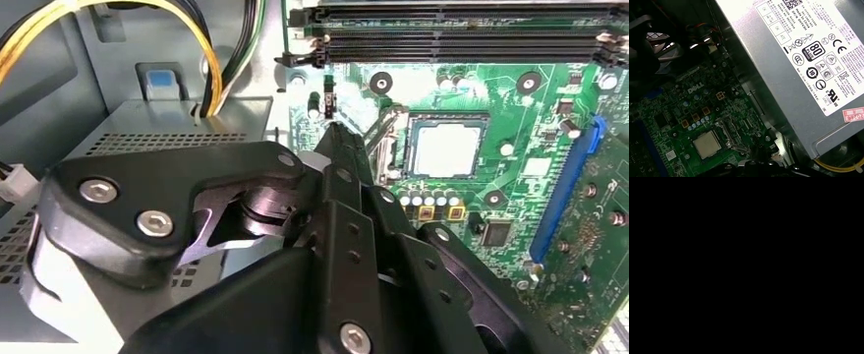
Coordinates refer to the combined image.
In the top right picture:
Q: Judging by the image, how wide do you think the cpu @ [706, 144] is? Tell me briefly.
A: About 32 millimetres, judging by the image.
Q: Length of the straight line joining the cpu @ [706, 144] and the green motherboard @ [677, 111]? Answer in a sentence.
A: I'd say 68 millimetres.
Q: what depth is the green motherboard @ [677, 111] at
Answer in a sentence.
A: That's 222 millimetres.
